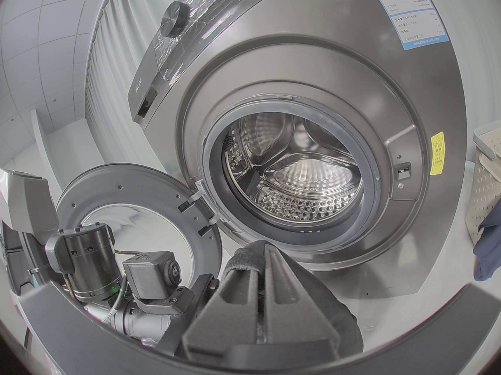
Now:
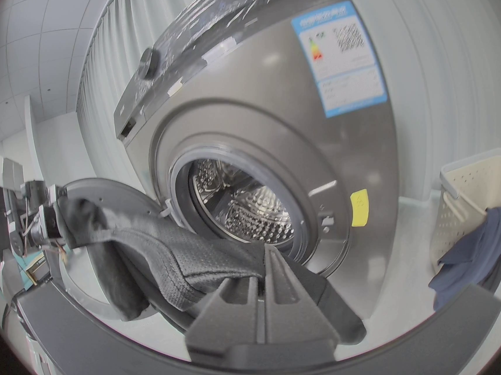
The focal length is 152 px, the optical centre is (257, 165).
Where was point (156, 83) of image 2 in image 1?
[185, 36]
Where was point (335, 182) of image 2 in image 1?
[413, 126]
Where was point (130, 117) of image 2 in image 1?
[150, 88]
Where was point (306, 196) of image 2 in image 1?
[382, 145]
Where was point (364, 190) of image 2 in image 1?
[442, 133]
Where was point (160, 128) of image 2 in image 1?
[190, 91]
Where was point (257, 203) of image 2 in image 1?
[289, 182]
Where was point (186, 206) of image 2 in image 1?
[219, 186]
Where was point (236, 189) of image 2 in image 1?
[265, 169]
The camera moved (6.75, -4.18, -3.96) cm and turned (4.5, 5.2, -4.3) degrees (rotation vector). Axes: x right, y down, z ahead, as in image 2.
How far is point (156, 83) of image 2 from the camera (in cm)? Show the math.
Same point in image 1: (185, 36)
Lens distortion: too large to triangulate
Depth by eye: about 20.9 cm
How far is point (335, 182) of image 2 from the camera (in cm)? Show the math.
Same point in image 1: (413, 126)
Lens distortion: too large to triangulate
Depth by eye: about 17.2 cm
